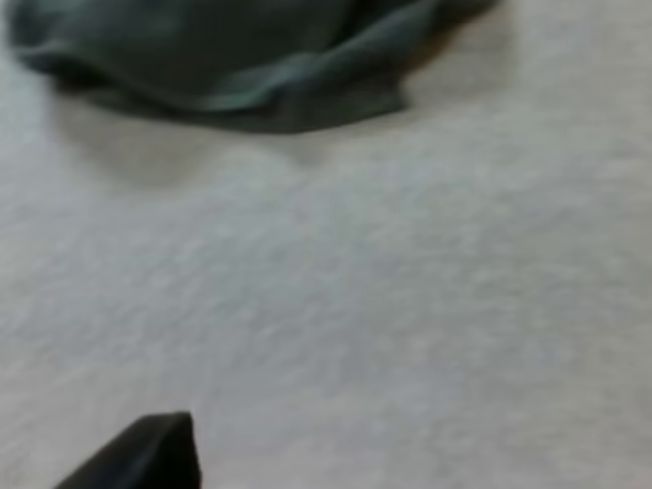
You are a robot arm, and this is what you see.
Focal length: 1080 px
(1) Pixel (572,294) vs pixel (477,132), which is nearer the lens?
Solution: pixel (572,294)
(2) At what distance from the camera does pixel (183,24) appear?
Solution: roughly 51.0 centimetres
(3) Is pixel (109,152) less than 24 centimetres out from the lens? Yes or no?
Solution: no
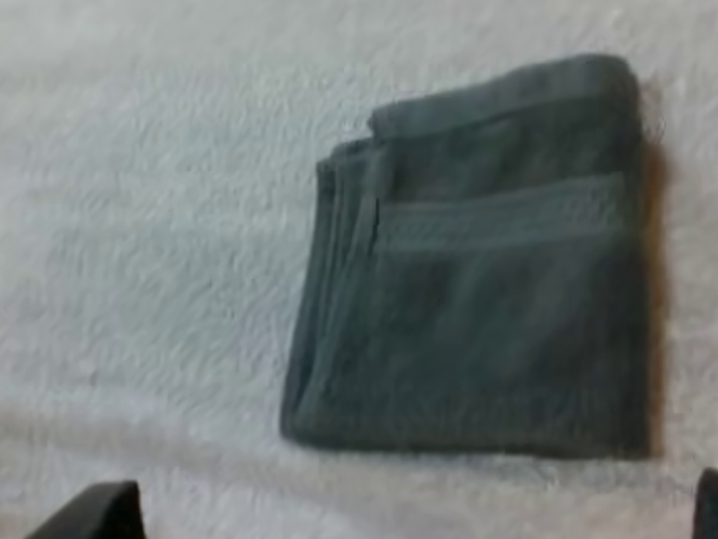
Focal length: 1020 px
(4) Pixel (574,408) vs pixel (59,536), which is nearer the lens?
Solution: pixel (59,536)
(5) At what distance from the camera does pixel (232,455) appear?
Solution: roughly 40.9 centimetres
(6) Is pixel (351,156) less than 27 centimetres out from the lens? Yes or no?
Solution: no
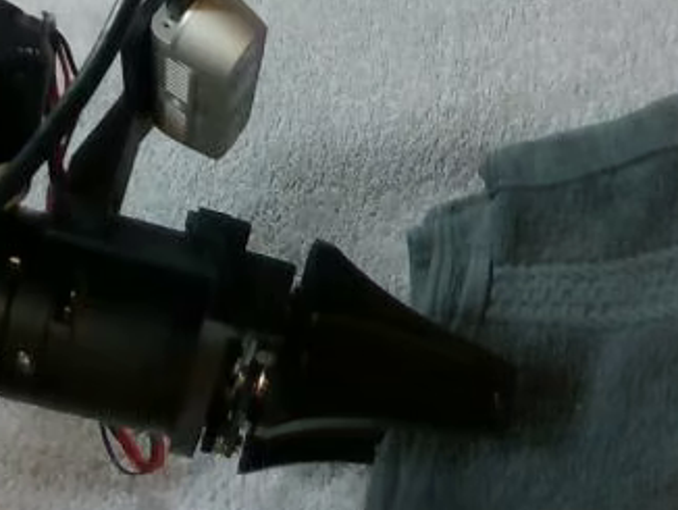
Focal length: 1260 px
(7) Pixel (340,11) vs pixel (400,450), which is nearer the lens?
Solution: pixel (400,450)
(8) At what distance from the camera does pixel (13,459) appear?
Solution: roughly 49.3 centimetres
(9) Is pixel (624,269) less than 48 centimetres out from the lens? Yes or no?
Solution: yes
